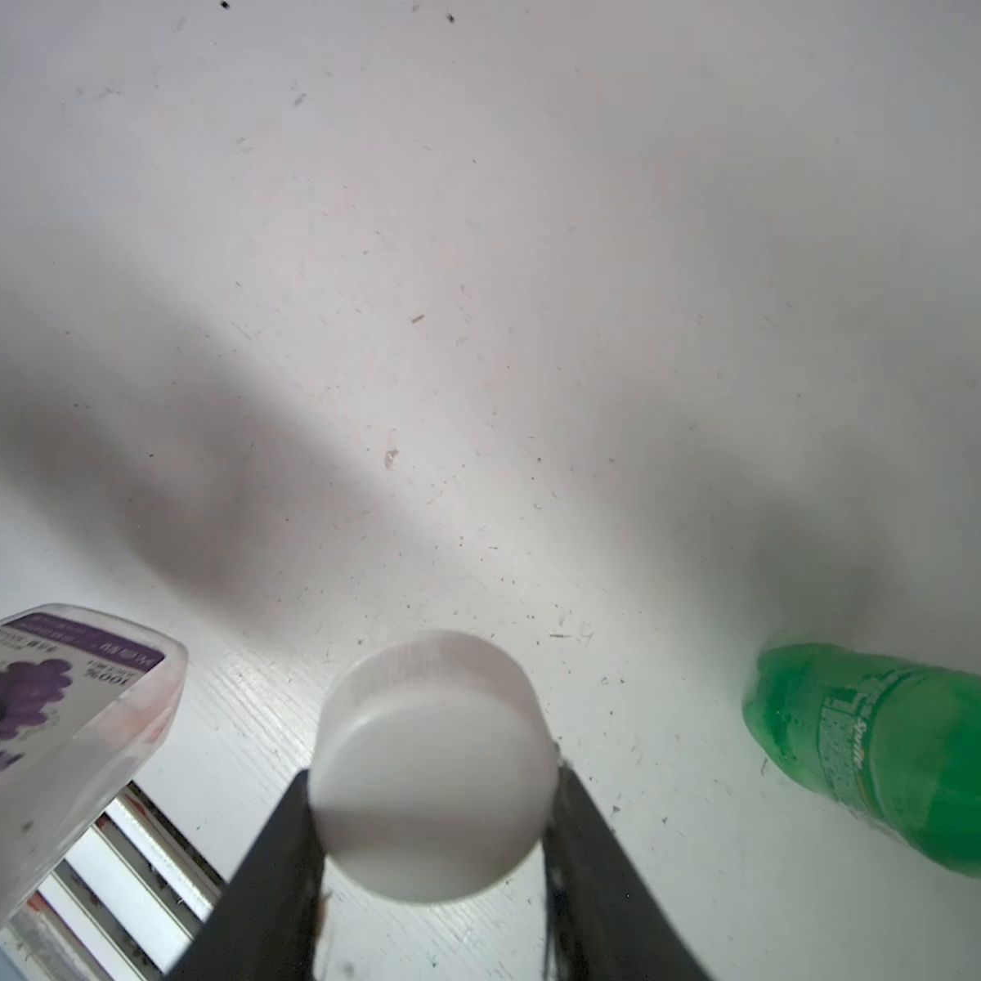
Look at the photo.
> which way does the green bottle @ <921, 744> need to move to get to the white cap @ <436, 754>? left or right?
Left
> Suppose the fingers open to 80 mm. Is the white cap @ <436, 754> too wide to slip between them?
No
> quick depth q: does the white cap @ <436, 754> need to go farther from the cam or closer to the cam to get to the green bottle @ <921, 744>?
Farther
